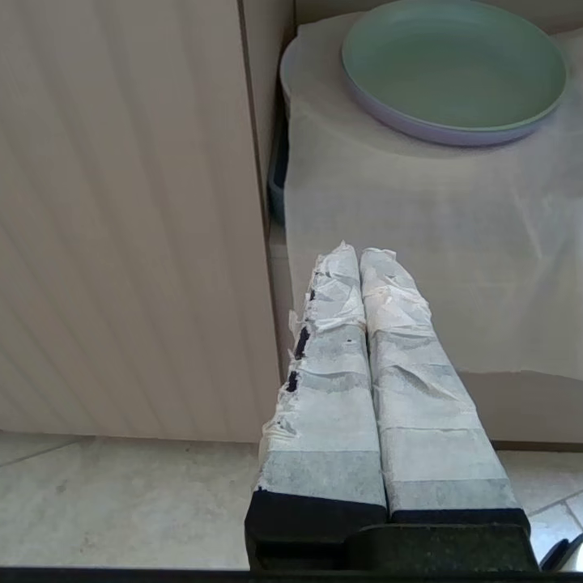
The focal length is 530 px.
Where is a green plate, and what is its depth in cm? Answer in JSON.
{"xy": [455, 63], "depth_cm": 49.9}
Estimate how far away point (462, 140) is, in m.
0.42
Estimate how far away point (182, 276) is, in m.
0.45
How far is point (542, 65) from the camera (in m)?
0.48
